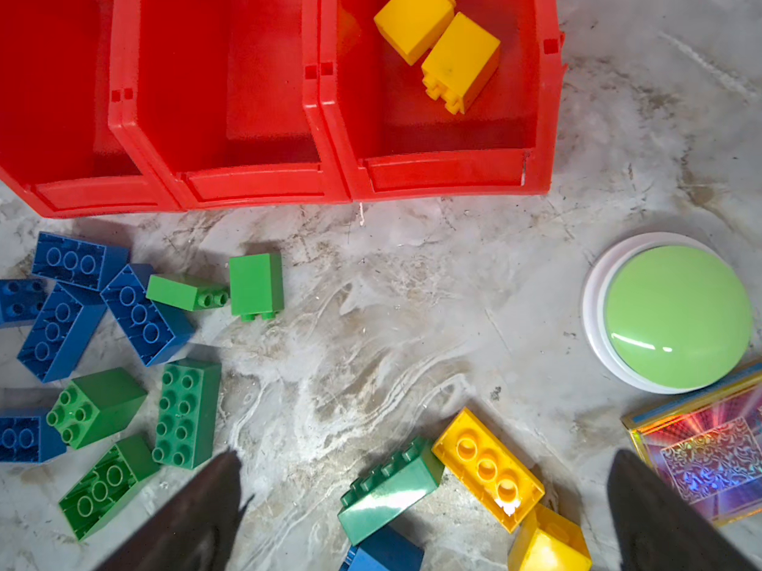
To narrow the gap between the blue brick located at <49, 354> and the yellow brick located at <416, 16> by nudging only the yellow brick located at <416, 16>, which side of the yellow brick located at <416, 16> do you touch, right or left, in the camera's view? right
From the camera's view, does putting your hand on the right side of the green brick located at <407, 476> and pushing move the green brick located at <407, 476> toward the blue brick located at <49, 354>? yes
Suppose the picture is drawn on a screen starting at its top row. Which shows up first, the yellow brick located at <416, 16> or the blue brick located at <49, 354>? the yellow brick
